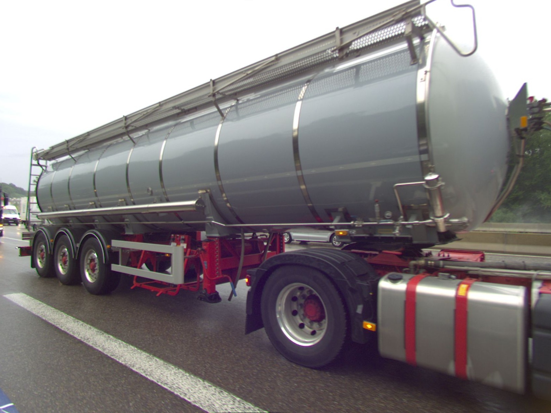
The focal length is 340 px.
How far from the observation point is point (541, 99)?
313cm

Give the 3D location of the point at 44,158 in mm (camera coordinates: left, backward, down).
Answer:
(6292, -8914, -1264)

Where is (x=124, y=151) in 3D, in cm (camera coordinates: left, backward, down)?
(270, -594, -96)

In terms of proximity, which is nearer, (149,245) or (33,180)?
(149,245)

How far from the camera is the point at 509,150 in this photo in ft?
10.8

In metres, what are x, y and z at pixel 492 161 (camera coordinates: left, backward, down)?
(-1.98, -3.31, -0.40)

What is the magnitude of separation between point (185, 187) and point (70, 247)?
3.40 m

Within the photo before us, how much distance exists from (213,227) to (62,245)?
4068 mm

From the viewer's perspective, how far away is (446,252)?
434 centimetres

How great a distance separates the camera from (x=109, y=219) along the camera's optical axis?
22.4ft

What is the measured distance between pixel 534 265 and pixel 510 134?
1147 mm

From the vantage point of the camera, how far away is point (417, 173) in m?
3.02

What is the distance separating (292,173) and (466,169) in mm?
1620

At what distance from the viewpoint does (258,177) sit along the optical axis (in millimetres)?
4051

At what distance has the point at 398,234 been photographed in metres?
3.32

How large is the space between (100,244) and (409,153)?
512 cm

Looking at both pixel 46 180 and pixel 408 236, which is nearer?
pixel 408 236

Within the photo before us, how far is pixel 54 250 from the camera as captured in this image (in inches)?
279

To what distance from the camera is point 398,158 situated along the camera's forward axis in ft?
10.2

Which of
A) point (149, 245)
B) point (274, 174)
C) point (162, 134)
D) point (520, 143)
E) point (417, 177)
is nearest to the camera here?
point (417, 177)

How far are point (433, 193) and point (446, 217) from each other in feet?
0.82

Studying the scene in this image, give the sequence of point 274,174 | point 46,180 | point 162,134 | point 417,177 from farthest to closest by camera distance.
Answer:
point 46,180, point 162,134, point 274,174, point 417,177

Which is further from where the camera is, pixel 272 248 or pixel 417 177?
pixel 272 248
